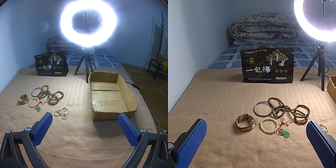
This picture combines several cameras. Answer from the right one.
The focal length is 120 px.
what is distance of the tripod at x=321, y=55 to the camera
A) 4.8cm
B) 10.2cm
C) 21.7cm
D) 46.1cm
D
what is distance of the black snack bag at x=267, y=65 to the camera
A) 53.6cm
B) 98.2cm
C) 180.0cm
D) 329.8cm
A
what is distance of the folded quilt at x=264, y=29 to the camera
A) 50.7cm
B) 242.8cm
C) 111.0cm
C
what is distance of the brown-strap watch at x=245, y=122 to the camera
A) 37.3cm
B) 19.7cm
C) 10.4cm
A
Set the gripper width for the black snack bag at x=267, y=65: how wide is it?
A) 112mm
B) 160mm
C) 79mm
B
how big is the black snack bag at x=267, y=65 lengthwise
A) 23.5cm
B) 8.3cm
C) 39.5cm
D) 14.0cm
A
